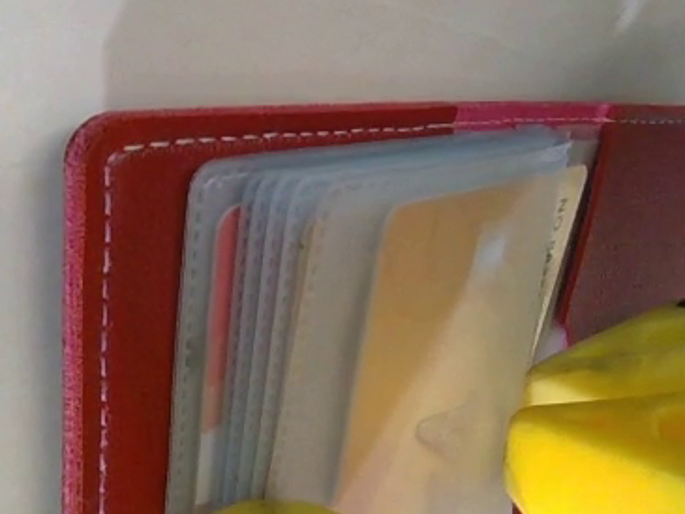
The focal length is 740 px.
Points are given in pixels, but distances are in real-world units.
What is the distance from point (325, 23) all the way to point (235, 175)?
0.93 inches

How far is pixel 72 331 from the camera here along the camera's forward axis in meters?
0.070

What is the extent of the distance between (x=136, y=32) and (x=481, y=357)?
74 millimetres

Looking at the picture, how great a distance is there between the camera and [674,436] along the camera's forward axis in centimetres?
10.6

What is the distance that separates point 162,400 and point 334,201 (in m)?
0.029

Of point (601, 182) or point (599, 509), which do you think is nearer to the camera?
point (599, 509)

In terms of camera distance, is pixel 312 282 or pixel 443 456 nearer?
pixel 312 282

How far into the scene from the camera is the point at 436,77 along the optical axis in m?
0.104

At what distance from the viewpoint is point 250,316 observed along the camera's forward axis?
0.269ft

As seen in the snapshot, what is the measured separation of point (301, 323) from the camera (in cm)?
8.6

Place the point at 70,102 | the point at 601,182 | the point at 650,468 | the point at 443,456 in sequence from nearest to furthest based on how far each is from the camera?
the point at 70,102 < the point at 650,468 < the point at 443,456 < the point at 601,182

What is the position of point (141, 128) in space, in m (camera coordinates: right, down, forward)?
(-0.019, -0.012, 0.068)

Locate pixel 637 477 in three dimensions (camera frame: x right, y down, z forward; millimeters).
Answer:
(37, 28, 98)

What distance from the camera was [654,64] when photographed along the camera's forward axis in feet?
0.489

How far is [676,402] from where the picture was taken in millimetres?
109

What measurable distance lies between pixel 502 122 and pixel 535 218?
0.016m

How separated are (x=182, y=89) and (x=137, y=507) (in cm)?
4.7

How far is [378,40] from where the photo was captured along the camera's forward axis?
0.307 ft

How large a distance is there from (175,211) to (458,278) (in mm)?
48

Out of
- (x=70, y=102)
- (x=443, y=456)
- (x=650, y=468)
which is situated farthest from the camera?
(x=443, y=456)

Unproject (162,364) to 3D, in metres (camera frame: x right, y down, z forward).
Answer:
(-0.019, 0.012, 0.077)

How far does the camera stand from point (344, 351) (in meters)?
0.094

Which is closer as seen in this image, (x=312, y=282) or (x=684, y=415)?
(x=312, y=282)
